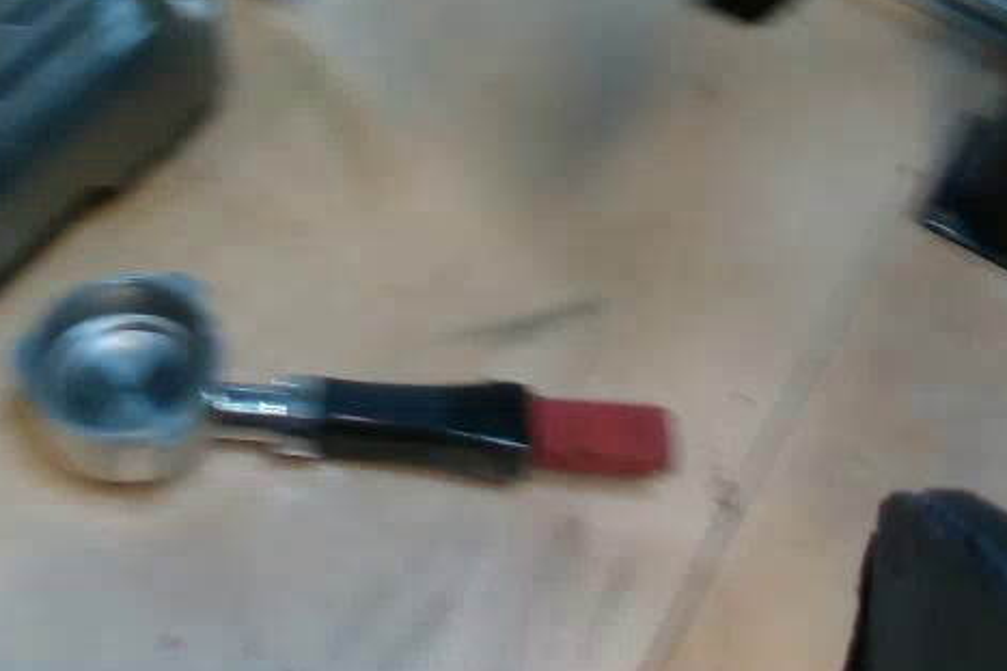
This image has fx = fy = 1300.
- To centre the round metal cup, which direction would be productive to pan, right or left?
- left
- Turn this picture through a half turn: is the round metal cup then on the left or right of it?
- right
